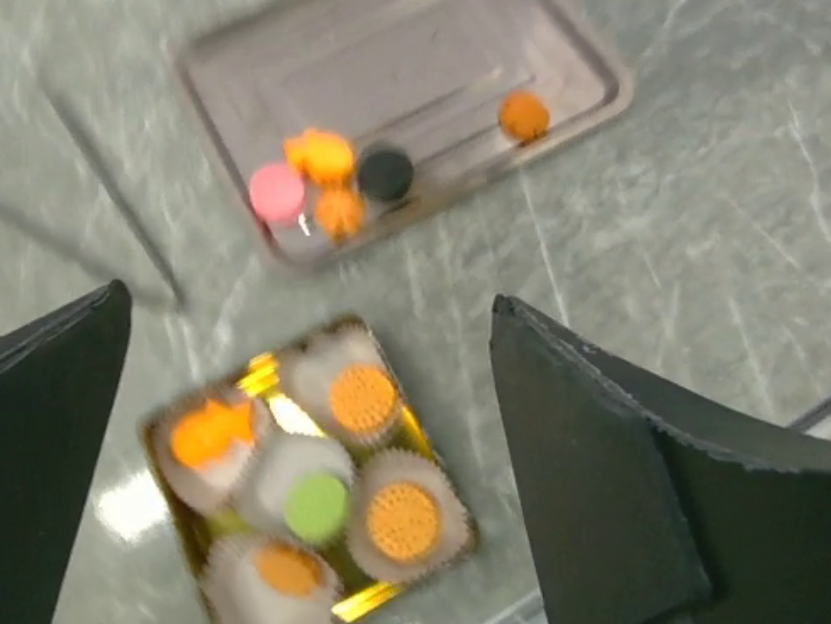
- Would a 0.02 meters slot accommodate the round orange biscuit seen at (402, 511) widthwise?
(1) Yes
(2) No
- (2) No
- Of the round orange biscuit seen at (402, 511) and the tray seen at (402, 51), which is a longer way from the camera?
(1) the tray
(2) the round orange biscuit
- (1) the tray
- Tell me the width of the pink cookie seen at (278, 195) in the real world.
(1) 0.006 meters
(2) 0.023 meters
(3) 0.012 meters
(4) 0.044 meters
- (4) 0.044 meters
